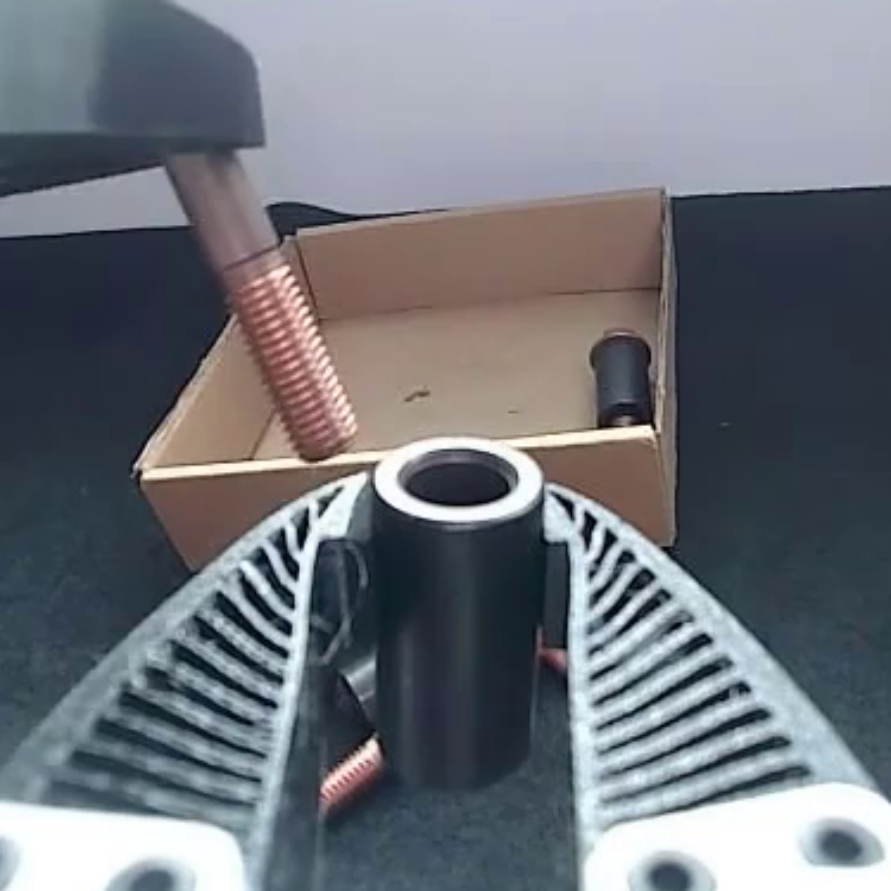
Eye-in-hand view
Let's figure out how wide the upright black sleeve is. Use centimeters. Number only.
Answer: 1.9
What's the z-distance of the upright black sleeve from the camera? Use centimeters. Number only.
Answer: 12.1
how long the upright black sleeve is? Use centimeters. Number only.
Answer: 4.1
